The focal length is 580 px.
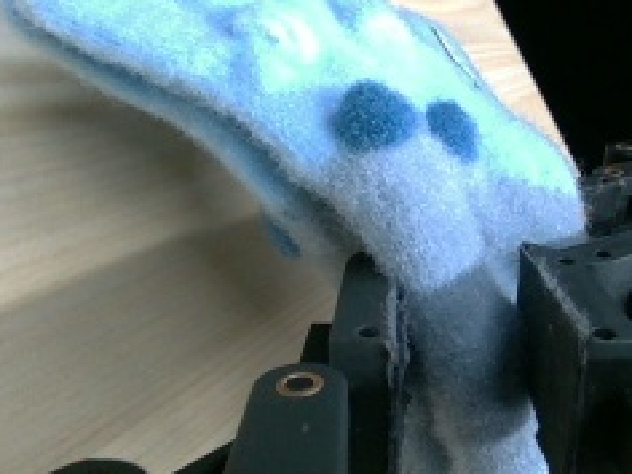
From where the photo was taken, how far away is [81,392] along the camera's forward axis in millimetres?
113

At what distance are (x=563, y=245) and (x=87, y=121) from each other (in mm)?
105

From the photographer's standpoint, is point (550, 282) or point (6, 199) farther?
point (6, 199)

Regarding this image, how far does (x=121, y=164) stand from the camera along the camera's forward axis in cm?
13.9

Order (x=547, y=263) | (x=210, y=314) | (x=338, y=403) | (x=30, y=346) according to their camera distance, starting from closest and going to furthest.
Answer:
(x=338, y=403), (x=547, y=263), (x=30, y=346), (x=210, y=314)

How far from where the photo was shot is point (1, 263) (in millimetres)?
114

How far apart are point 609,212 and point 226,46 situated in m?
0.111

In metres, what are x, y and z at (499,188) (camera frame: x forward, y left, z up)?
(0.098, -0.032, 0.009)

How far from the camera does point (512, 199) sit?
9.9cm

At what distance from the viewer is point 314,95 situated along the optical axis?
8.8 centimetres

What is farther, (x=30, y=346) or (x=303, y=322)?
(x=303, y=322)

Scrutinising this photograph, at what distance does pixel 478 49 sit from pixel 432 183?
0.281m

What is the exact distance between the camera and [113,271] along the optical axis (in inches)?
5.02

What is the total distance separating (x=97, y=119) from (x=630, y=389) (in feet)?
0.401

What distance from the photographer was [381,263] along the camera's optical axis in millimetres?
89

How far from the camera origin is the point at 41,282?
11.7 centimetres

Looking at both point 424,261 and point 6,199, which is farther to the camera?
point 6,199

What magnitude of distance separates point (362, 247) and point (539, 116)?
33.1cm

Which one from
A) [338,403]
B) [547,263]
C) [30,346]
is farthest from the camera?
[30,346]

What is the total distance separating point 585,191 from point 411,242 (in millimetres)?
81

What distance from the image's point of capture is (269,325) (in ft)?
0.491

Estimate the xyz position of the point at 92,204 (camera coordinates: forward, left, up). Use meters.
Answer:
(0.130, 0.046, 0.007)

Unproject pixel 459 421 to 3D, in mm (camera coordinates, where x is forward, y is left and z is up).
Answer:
(87, -22, -29)
